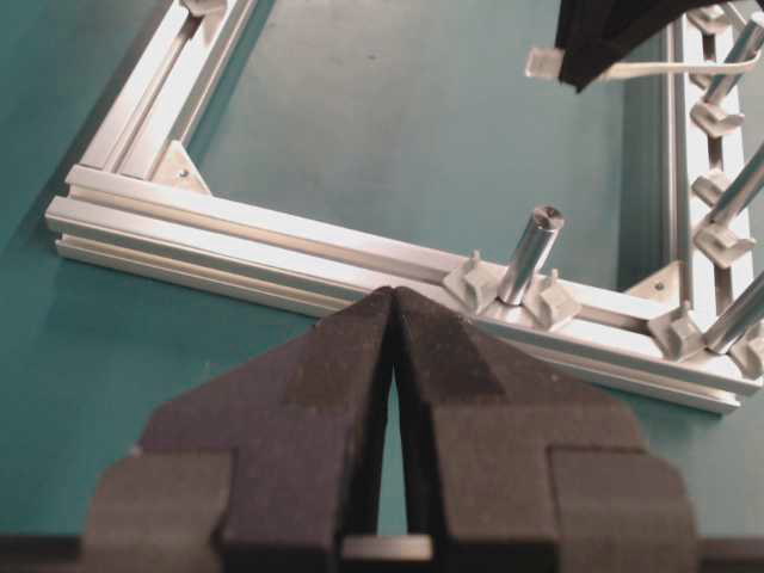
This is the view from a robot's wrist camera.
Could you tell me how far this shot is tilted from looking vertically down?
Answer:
34 degrees
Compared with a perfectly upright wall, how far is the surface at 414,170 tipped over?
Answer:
90 degrees
